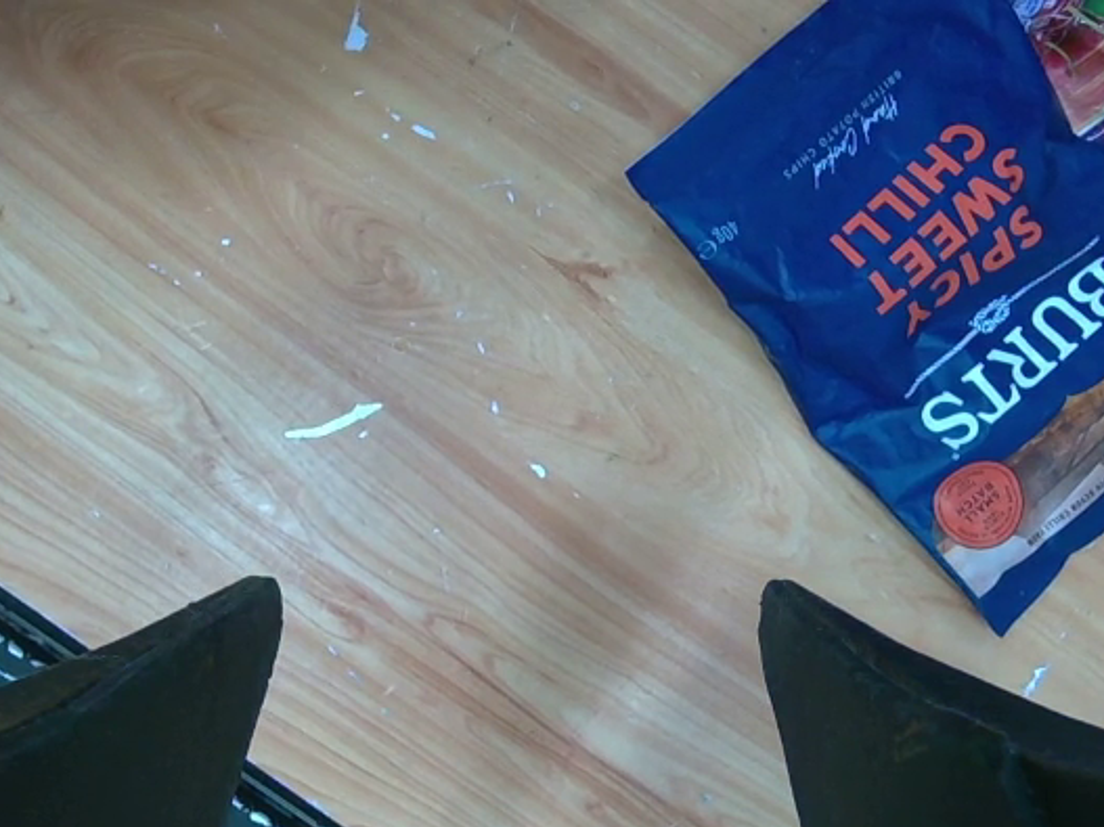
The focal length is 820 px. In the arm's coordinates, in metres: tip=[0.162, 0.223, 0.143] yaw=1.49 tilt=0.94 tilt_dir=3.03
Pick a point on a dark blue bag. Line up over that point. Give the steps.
Dark blue bag: pixel (958, 315)
Spot straight below the gripper: (513, 580)
Error right in the image: about 0.142 m
Error up in the image: about 0.087 m
Image right, in the arm's axes = (cos(yaw), sin(yaw)) = (cos(1.49), sin(1.49)) = (0.081, 0.997)
Image up, in the arm's axes = (-sin(yaw), cos(yaw)) = (-0.997, 0.081)
Move = error right * image right + error up * image up = 0.142 * (0.081, 0.997) + 0.087 * (-0.997, 0.081) = (-0.075, 0.149) m
New position = tip + move = (0.162, 0.223) + (-0.075, 0.149) = (0.087, 0.372) m
Length of the move = sqrt((-0.075)^2 + 0.149^2) = 0.167 m
Lined up before moving (within 0.02 m)? 0.167 >= 0.02, so no
